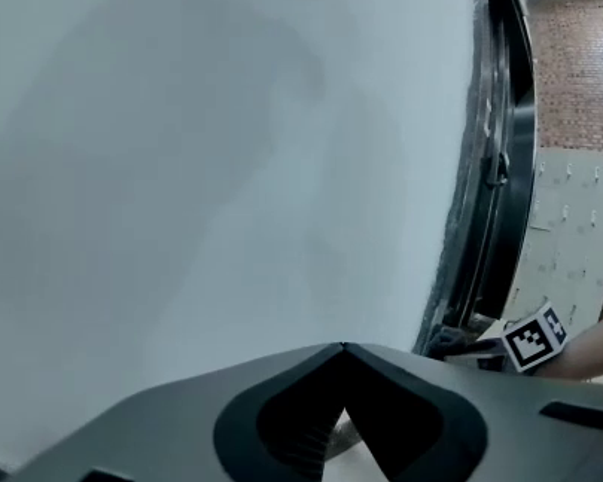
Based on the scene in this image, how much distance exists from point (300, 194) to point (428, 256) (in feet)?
1.099

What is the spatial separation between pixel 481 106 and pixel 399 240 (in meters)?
0.465

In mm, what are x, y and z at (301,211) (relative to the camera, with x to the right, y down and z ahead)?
(0, -33, 256)

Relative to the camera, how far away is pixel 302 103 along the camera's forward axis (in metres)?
0.227

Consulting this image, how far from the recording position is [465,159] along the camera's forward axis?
424 millimetres

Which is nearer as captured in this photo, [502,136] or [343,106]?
[343,106]

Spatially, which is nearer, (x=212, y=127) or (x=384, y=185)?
(x=212, y=127)

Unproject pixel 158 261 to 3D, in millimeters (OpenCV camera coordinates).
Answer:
(-129, 20, 195)

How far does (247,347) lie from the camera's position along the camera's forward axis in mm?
256

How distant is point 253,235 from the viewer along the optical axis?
235mm

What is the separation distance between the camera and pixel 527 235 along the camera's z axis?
138.9 cm

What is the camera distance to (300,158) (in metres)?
0.241

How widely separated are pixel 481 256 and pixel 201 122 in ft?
5.129

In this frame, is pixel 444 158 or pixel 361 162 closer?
pixel 361 162

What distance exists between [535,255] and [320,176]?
2.255 meters

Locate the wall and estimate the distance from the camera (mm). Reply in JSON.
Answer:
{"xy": [171, 116], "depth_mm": 173}

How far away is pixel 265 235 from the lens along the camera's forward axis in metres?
0.242

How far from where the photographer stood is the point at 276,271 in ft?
0.841
